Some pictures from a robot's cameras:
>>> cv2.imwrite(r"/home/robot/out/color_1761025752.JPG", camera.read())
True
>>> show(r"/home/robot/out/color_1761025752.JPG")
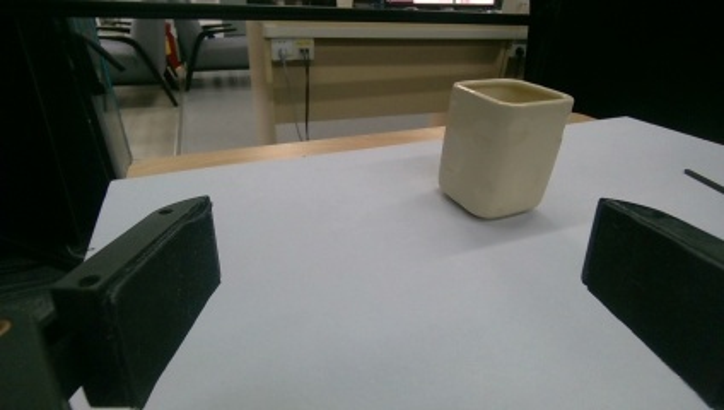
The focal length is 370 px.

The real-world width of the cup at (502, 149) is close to 9.8 cm.
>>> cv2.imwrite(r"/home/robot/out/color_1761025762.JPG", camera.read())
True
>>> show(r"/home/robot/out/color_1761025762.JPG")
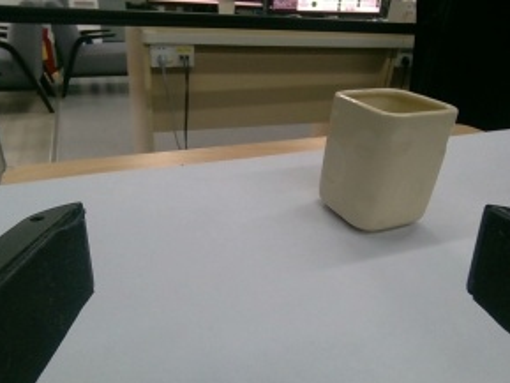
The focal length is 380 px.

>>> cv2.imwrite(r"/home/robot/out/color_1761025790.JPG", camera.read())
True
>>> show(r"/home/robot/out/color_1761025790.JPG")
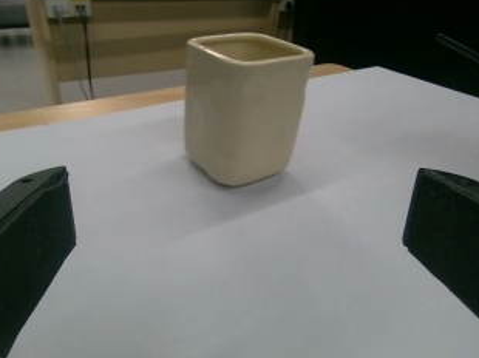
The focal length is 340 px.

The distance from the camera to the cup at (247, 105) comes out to 24.0 cm.
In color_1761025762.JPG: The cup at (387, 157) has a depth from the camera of 29.9 cm.
